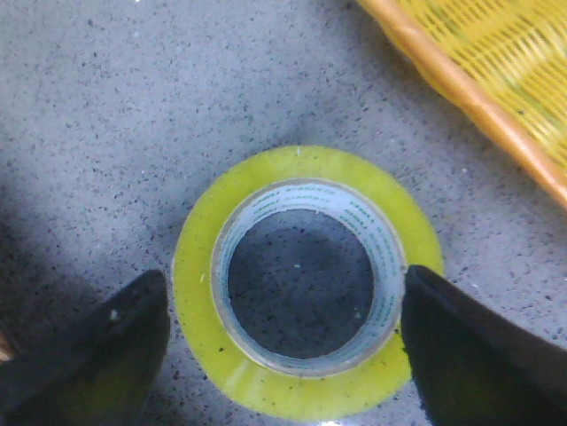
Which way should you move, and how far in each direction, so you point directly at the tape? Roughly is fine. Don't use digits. right: two centimetres, down: five centimetres
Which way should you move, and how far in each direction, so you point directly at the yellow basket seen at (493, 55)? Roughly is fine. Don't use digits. right: ten centimetres, up: six centimetres
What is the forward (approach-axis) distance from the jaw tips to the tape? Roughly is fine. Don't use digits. three centimetres
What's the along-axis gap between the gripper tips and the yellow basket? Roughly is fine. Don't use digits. twelve centimetres
